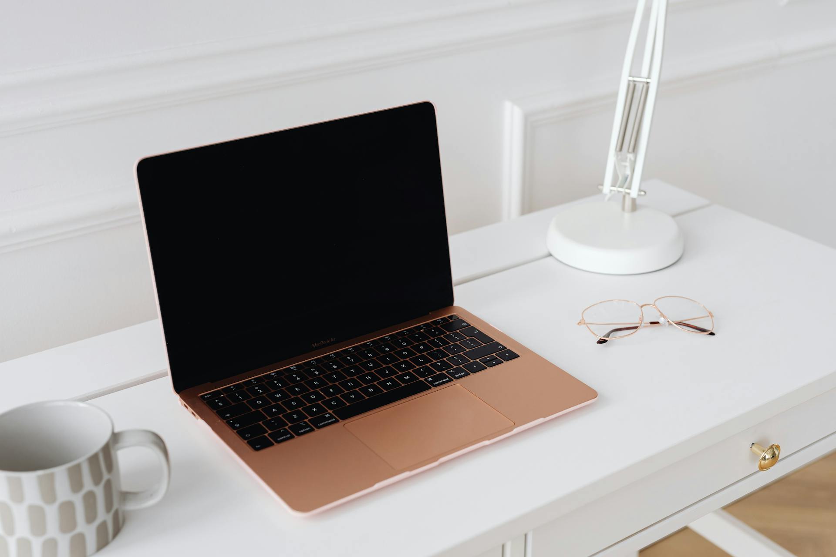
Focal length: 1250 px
[request] Planning a pinch grasp: is the laptop screen bezel at x=272, y=354 narrower than the 18cm finger gap?
[A] Yes
[B] No
[reply] [B] No
[request] What's your best estimate of how long the eyeglasses at x=635, y=317 is?
[A] 13.3cm
[B] 6.3cm
[reply] [A] 13.3cm
[request] Whats the length of the laptop keyboard at x=354, y=380
[A] 26.1cm
[B] 18.0cm
[reply] [A] 26.1cm
